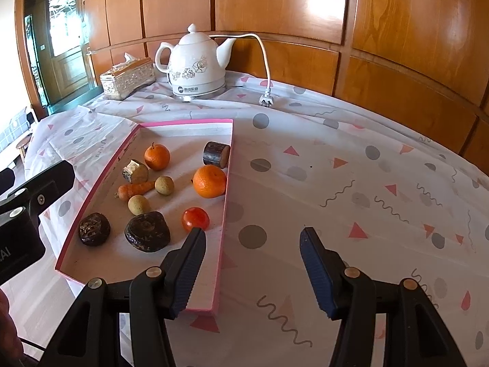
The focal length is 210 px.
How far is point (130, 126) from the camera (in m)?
0.40
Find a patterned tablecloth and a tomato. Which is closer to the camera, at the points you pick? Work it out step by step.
Patterned tablecloth: at (376, 182), depth: about 30.2 cm
Tomato: at (196, 218), depth: about 21.4 cm
Depths: 21.4 < 30.2
Closer to the camera: tomato
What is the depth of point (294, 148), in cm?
35.2
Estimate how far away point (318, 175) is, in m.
0.31
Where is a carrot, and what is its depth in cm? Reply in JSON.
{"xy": [136, 190], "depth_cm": 24.7}
